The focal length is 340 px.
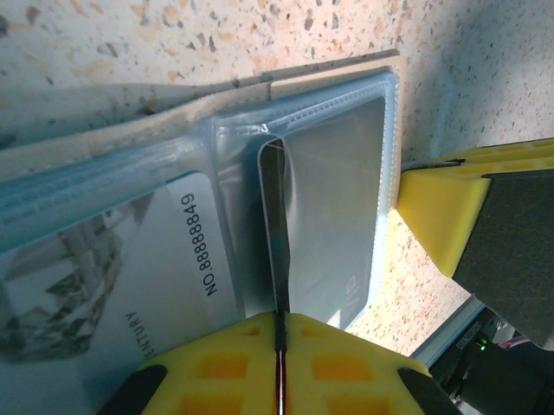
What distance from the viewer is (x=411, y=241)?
16.9 cm

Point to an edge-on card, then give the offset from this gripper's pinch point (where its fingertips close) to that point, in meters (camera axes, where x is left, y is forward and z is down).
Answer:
(275, 225), offset (0.002, -0.013, -0.030)

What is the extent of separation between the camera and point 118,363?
0.206 ft

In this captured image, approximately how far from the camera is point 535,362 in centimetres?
29.6

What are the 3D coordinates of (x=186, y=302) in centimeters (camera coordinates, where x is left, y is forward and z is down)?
(1.9, 7.0, 2.0)

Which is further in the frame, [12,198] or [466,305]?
[466,305]

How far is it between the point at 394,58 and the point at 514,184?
0.05 meters

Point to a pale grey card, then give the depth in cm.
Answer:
[130, 285], 6.1 cm

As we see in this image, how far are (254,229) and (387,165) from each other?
5.8cm

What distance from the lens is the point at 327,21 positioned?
0.09 meters

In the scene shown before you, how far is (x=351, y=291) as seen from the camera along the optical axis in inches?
4.94

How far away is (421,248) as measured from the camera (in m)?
0.18

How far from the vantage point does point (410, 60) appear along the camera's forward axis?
0.12 m

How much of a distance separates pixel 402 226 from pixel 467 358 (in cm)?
23.5

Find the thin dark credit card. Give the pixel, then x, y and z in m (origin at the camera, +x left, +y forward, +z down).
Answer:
(275, 242), at (0.000, 0.082, 0.009)

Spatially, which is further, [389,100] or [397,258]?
[397,258]

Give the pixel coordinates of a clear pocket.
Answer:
(333, 173)

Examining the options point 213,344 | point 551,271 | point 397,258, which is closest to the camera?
point 213,344

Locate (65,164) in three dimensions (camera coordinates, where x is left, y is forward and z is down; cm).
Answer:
(3.7, 5.8, -0.7)

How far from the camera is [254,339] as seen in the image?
0.07m

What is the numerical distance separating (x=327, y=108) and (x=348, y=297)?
0.236 ft
